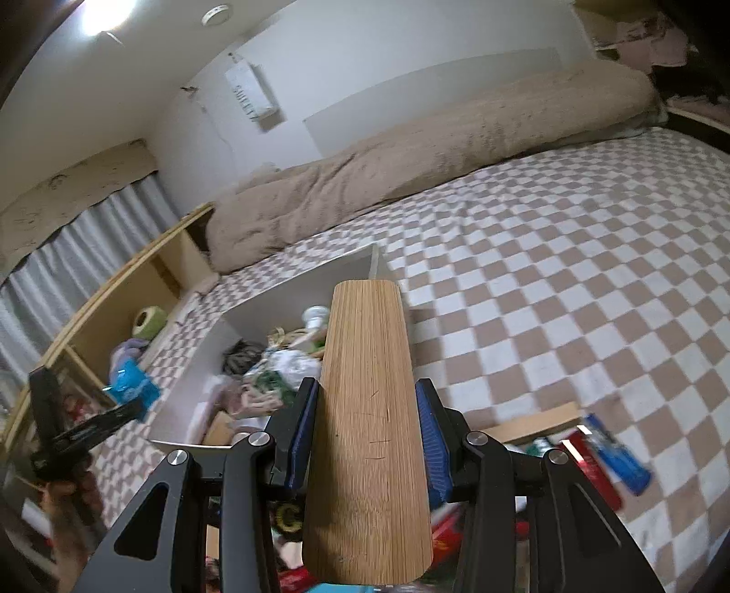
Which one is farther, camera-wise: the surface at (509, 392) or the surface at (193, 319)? the surface at (193, 319)
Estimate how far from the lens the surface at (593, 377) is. 191 millimeters
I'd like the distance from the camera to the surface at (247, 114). 847 millimeters
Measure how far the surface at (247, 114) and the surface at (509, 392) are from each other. 1232 millimeters
